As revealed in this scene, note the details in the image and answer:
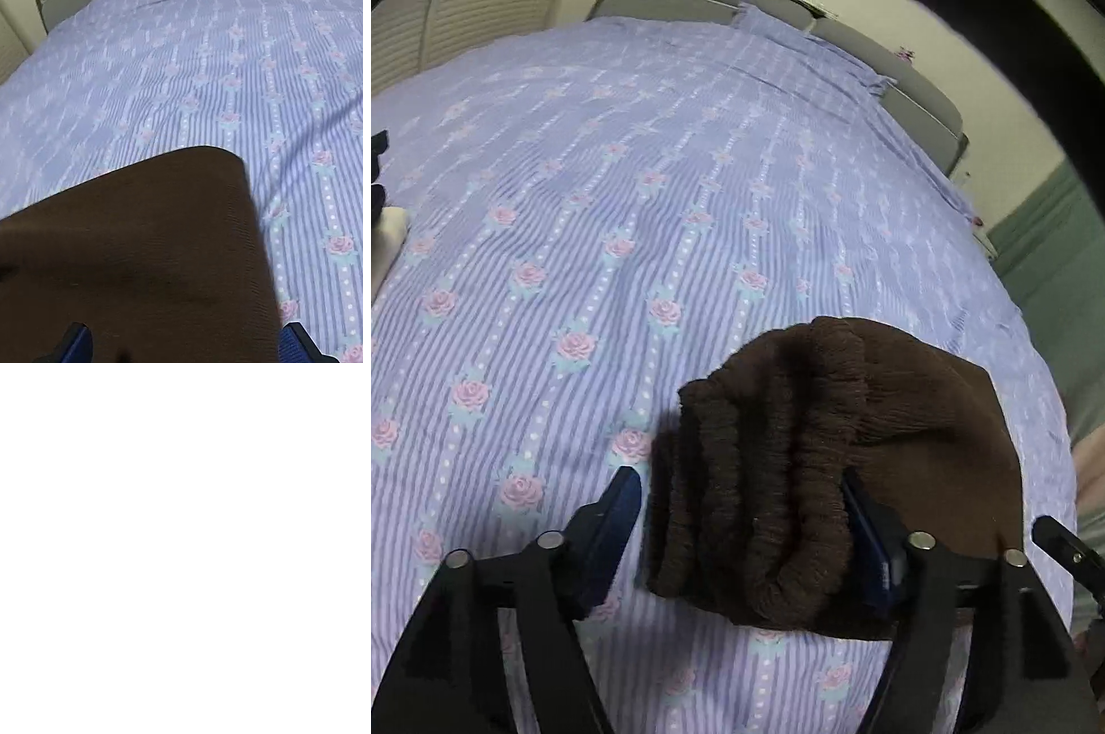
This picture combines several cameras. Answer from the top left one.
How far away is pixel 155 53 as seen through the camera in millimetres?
540

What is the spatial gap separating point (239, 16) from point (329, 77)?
0.314m

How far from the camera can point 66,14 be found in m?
1.440

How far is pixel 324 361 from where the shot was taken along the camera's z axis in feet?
0.242

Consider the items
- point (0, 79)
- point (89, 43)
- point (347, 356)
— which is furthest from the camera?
point (0, 79)

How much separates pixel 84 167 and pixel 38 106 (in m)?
0.342

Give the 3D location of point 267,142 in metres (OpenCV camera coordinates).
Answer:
(0.083, -0.040, 0.290)

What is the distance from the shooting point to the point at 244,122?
32.1 cm

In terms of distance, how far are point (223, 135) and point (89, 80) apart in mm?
381

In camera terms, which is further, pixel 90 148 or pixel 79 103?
pixel 79 103

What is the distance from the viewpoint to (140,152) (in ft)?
1.147

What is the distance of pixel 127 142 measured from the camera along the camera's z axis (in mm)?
371

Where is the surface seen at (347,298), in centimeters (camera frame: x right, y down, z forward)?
(11.3, 7.4, 17.4)

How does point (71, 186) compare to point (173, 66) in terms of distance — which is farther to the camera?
point (173, 66)

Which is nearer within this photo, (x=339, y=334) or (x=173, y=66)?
(x=339, y=334)

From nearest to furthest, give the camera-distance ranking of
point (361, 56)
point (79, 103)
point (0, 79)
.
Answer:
1. point (361, 56)
2. point (79, 103)
3. point (0, 79)

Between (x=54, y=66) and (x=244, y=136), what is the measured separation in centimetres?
73.6

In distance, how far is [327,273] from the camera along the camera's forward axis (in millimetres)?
190

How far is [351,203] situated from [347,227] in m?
0.023

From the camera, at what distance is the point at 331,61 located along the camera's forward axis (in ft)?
1.168

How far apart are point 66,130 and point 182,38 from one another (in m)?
0.280

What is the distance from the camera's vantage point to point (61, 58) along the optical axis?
84.0 cm

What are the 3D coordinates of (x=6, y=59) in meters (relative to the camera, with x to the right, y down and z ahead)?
(-1.179, -0.898, 1.736)
